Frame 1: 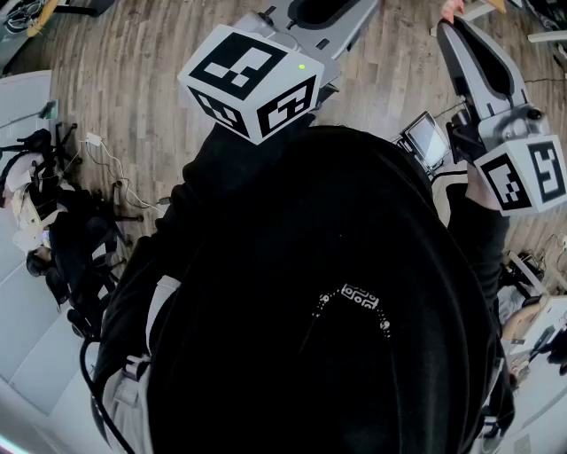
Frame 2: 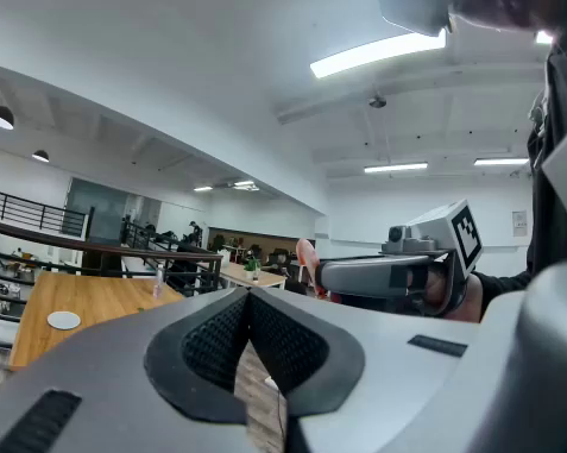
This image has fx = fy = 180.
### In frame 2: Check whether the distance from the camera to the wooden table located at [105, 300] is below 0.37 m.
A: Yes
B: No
B: No

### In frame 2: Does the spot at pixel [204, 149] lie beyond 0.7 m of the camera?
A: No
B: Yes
B: Yes

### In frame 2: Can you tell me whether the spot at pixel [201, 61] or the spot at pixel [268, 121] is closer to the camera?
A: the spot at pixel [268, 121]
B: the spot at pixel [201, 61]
B: the spot at pixel [201, 61]

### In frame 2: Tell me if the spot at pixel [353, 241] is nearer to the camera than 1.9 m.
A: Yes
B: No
B: No

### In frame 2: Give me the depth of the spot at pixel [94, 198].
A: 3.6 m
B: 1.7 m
A: 3.6 m

